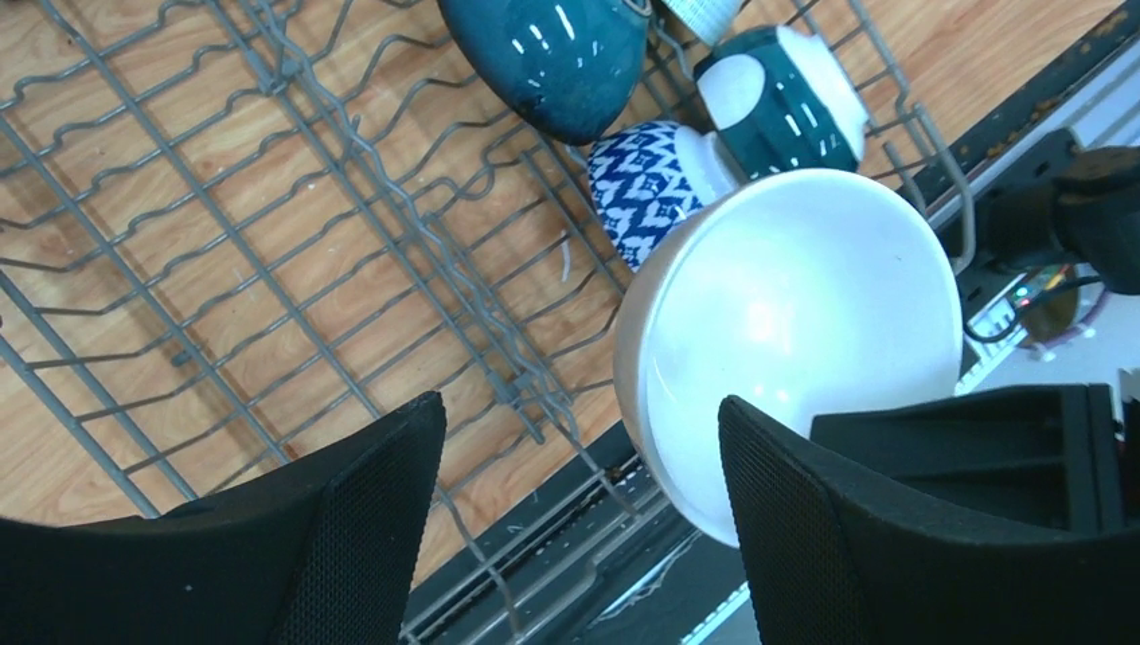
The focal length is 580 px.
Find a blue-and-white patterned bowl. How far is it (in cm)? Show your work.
Pixel: (659, 171)
Edges: (601, 218), (704, 134)
Span in the image = sqrt((704 - 601)^2 + (218 - 134)^2) = 133 px
Actual span ≈ 7.4 cm
Depth = focal length * actual span / span in the image = 580 * 7.4 / 133 = 32.3 cm
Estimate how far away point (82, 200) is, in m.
0.324
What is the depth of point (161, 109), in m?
0.331
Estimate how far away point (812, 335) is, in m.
0.223
